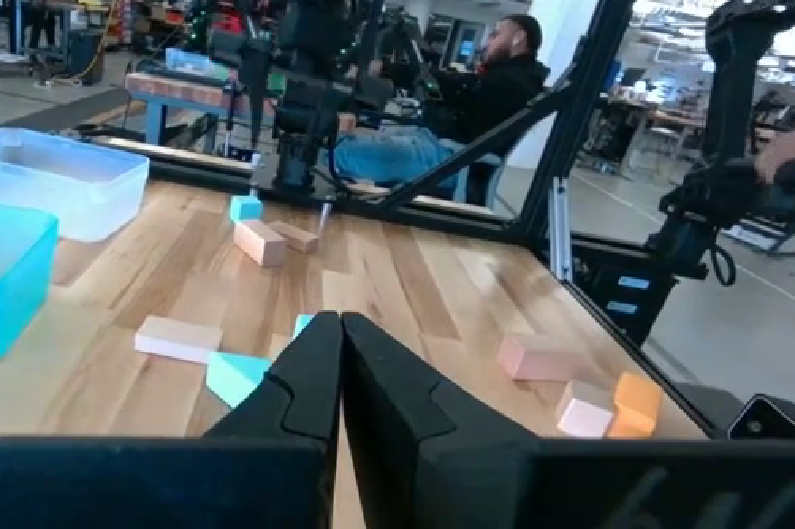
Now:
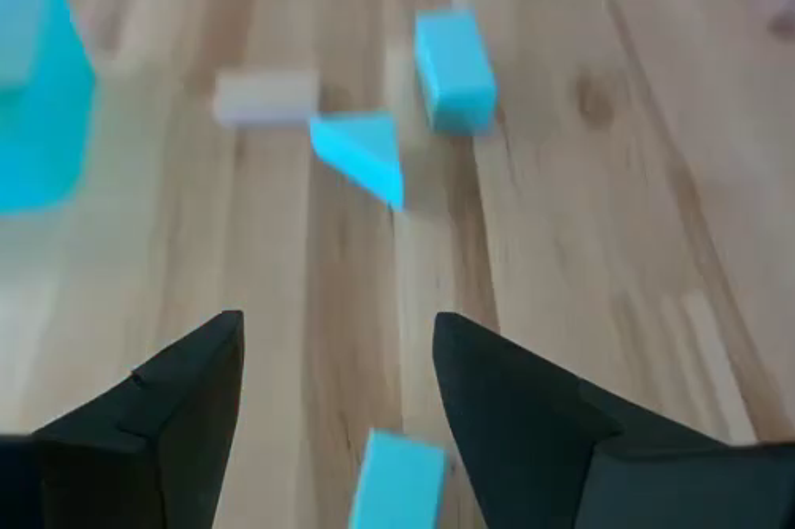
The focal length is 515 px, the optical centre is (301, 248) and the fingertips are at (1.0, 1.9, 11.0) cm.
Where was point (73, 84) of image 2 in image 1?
[35, 289]
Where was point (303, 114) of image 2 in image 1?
[204, 352]
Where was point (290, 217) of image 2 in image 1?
[173, 420]
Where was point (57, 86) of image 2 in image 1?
[26, 281]
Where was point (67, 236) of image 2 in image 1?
out of view
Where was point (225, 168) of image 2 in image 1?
[129, 377]
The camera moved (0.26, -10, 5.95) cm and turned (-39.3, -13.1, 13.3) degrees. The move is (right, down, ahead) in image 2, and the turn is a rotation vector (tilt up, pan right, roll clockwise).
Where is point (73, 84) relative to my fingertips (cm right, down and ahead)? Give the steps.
Match in image 1: (35, 289)
Lens distortion: small
Without the rotation = (35, 289) rotated by (39.3, 13.1, -13.3) degrees = (118, -34)
Parallax in y = -34 - 84 = -118 px
Pixels from centre = -34 - 248 = -282 px
Depth = (focal length * move down - pixels from centre * move ahead) / parallax = (515 * (-10) - (-282) * 5.95) / (-118) = (-5150 - (-1677.9)) / (-118) = -3472.1 / (-118) = 29.4 cm
Right of the camera ~ -13.1 cm
Down from the camera ~ -9.5 cm
From the fingertips = (right, down, depth) - fingertips = (-13.1, -9.5, 29.4) - (1.0, 1.9, 11.0) = (-14.1, -11.4, 18.4) cm
Between the fingers? no
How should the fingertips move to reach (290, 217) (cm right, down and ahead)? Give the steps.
Match in image 1: (173, 420)
Lens distortion: small
Without the rotation = (173, 420) rotated by (39.3, 13.1, -13.3) degrees = (296, 65)
Parallax in y = 65 - 217 = -152 px
Pixels from centre = 65 - 248 = -183 px
Depth = (focal length * move down - pixels from centre * move ahead) / parallax = (515 * (-10) - (-183) * 5.95) / (-152) = (-5150 - (-1088.85)) / (-152) = -4061.15 / (-152) = 26.7 cm
Right of the camera = (x - centre x) * depth / focal length = (290 - 301) * 26.7 / 515 = -0.6 cm
Down from the camera = (y - centre y) * depth / focal length = (217 - 248) * 26.7 / 515 = -1.6 cm
From the fingertips = (right, down, depth) - fingertips = (-0.6, -1.6, 26.7) - (1.0, 1.9, 11.0) = (-1.6, -3.5, 15.7) cm
Between the fingers? no
